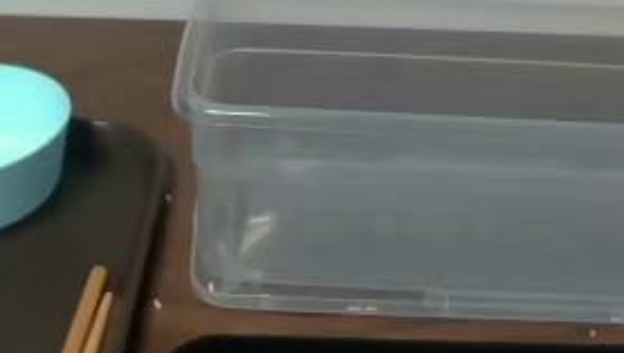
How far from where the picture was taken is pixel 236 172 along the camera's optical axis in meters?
0.319

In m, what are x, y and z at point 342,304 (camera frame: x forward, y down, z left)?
(0.348, 0.060, -0.013)

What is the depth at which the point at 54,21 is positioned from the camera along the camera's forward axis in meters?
0.607

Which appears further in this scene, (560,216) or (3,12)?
(3,12)

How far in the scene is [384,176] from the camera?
1.092 feet

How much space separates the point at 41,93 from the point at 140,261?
12.6cm

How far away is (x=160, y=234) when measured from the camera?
0.382 m

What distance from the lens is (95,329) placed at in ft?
1.047

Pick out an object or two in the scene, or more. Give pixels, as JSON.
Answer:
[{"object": "clear tub", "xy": [517, 163]}]

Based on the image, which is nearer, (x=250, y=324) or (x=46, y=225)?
(x=250, y=324)

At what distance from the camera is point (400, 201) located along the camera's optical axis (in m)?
0.341

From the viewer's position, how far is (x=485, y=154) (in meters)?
0.315

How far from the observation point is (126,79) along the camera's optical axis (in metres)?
0.524

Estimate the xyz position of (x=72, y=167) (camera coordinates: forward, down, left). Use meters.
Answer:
(0.423, -0.006, 0.142)

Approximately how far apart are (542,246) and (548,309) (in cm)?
3.1

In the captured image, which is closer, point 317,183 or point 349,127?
point 349,127

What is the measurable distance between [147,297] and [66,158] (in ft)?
0.417

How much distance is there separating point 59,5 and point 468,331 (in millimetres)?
449
